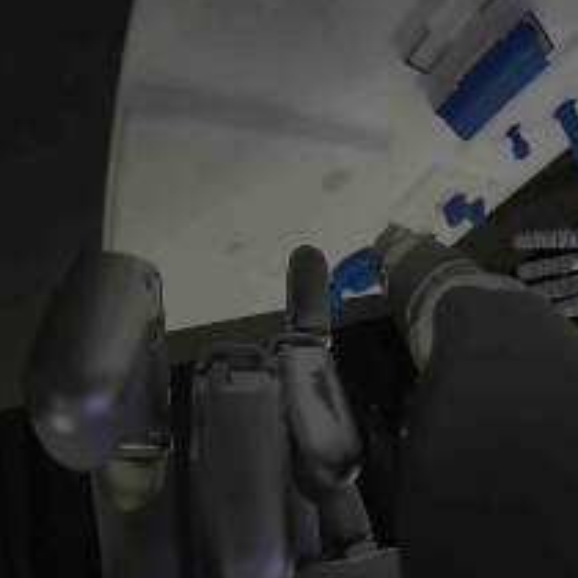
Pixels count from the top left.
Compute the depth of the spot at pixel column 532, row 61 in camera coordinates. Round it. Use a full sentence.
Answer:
The estimated depth of the spot at pixel column 532, row 61 from the camera is 14 centimeters.
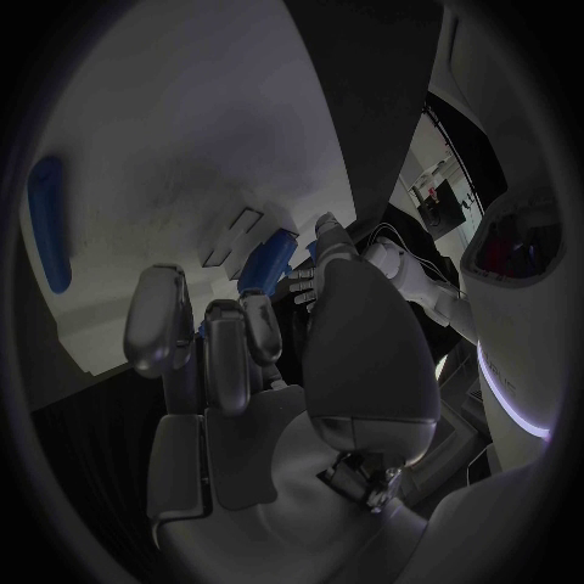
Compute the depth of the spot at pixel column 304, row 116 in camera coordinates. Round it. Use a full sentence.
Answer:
The estimated depth of the spot at pixel column 304, row 116 from the camera is 7 centimeters.
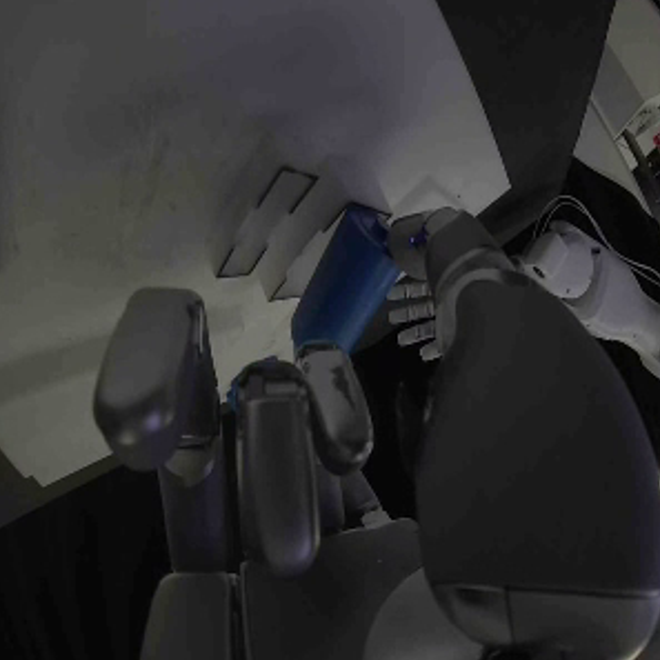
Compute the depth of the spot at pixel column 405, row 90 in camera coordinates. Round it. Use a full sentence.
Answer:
The estimated depth of the spot at pixel column 405, row 90 from the camera is 10 centimeters.
